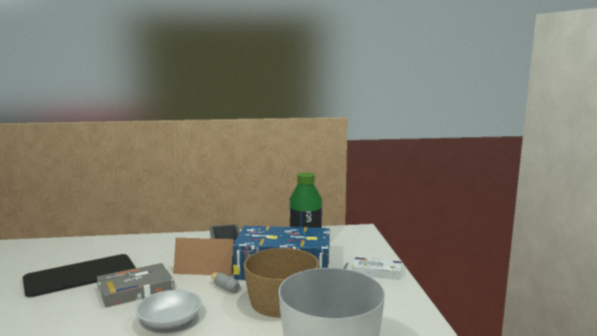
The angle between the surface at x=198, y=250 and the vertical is 22 degrees.
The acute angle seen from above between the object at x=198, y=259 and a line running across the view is 5 degrees.
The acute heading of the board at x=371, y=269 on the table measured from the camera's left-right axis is 13 degrees.
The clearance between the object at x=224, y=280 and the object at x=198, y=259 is 0.019 m.
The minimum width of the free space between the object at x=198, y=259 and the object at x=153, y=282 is 0.014 m.
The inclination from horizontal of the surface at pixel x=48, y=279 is 0 degrees.
